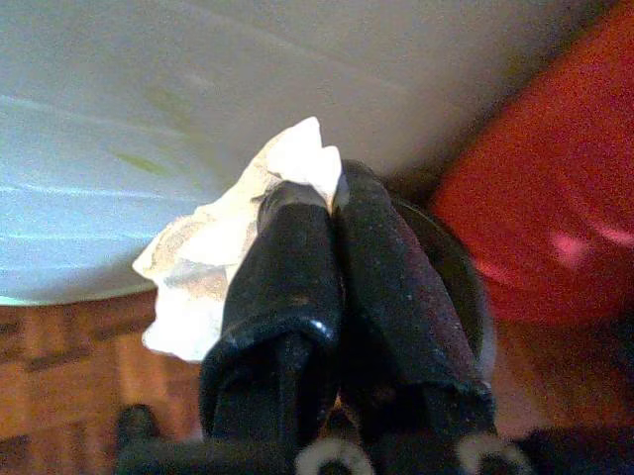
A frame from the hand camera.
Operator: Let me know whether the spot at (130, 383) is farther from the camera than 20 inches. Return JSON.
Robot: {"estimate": true}
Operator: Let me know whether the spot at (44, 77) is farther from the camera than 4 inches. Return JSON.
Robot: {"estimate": true}
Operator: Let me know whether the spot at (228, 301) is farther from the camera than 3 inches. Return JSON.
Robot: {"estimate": false}
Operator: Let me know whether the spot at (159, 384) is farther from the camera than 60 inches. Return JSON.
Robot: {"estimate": false}
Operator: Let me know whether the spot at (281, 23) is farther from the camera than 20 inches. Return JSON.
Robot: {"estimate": false}
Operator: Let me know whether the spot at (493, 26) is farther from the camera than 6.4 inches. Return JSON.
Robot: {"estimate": true}
